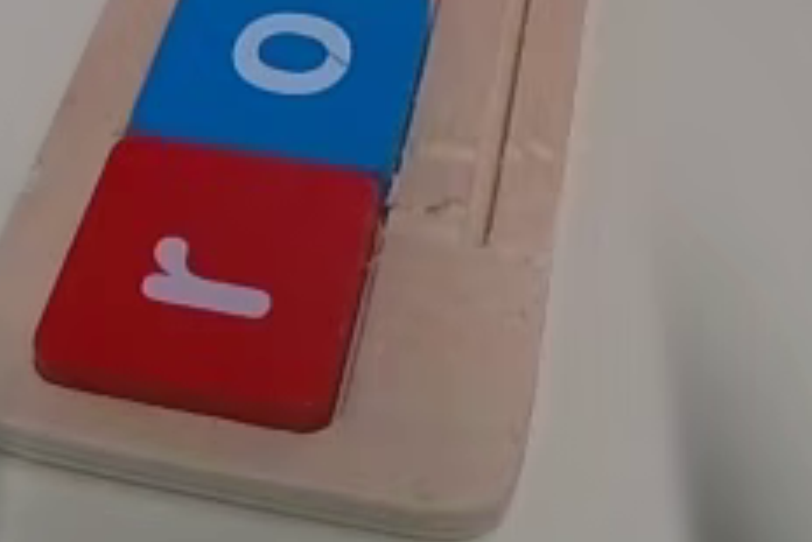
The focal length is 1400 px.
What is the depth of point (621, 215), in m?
0.171
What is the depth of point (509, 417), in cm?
15.0
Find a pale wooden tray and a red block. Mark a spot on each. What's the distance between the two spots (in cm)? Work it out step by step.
Pale wooden tray: pixel (418, 452), depth: about 14.7 cm
Red block: pixel (208, 291), depth: about 15.1 cm
Difference in the image plane: about 2.8 cm
Depth difference = 15.1 - 14.7 = 0.4 cm
Distance = sqrt(difference in the image plane^2 + depth difference^2) = sqrt(2.8^2 + 0.4^2) = 2.8 cm
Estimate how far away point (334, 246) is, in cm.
15.5
